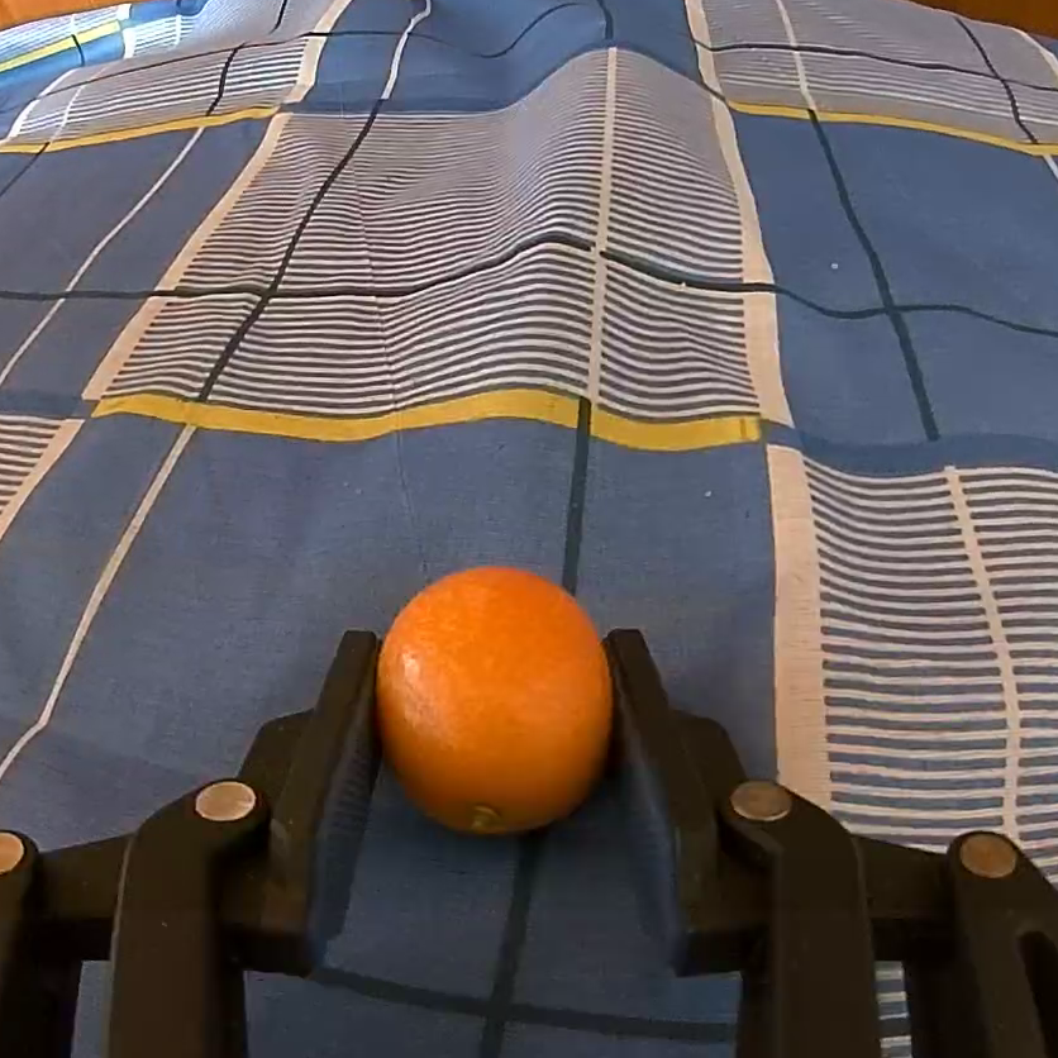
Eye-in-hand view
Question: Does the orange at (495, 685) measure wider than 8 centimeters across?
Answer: No

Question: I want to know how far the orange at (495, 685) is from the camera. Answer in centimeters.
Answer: 9.6 centimeters

